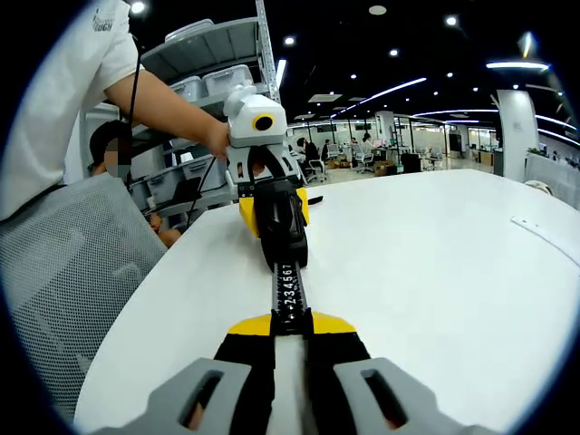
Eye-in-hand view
The nearer to the camera, of point x=178, y=125 and point x=314, y=162, is point x=178, y=125.
In camera coordinates, point x=274, y=119 has a depth of 21 cm.
Checking point x=404, y=343 against point x=149, y=179, the farther from the camera turns out to be point x=149, y=179.
The camera's distance to point x=424, y=246 comes out to 18 cm.
The camera depth at point x=144, y=291 is 17 cm.
Point x=424, y=246 and point x=274, y=119 are 23 cm apart.
